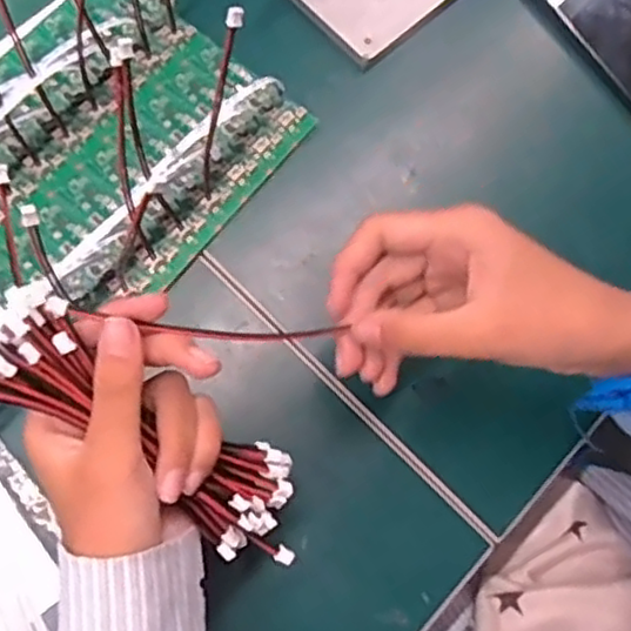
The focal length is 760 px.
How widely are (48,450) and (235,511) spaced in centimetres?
8.0

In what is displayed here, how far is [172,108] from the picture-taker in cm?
42.1

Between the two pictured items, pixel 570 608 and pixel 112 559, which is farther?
pixel 570 608

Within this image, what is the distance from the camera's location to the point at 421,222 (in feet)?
1.033

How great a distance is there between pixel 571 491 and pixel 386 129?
0.297 m

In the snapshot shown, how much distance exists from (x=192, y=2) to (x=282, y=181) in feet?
0.448

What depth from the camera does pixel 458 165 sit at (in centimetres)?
43.9

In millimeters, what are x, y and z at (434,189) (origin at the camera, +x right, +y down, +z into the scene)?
(67, -72, 432)

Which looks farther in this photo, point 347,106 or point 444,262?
point 347,106

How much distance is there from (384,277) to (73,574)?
6.68 inches

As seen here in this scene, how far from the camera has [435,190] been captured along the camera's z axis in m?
0.432

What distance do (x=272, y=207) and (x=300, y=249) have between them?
29 mm

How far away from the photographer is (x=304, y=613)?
1.232 feet

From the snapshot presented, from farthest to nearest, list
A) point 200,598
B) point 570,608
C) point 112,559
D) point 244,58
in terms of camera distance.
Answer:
point 570,608 > point 244,58 > point 200,598 > point 112,559

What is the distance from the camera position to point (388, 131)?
0.437m

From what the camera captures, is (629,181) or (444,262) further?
(629,181)

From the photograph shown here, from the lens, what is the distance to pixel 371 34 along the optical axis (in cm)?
43.9

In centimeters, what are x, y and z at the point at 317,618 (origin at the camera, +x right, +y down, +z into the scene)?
(0.0, 14.4, 37.6)

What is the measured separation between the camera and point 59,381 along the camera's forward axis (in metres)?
0.277

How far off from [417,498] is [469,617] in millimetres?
146

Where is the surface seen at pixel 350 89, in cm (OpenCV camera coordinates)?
(2.1, -13.3, 43.9)

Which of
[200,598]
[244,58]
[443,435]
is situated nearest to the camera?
[200,598]

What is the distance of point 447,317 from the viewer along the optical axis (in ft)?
1.012
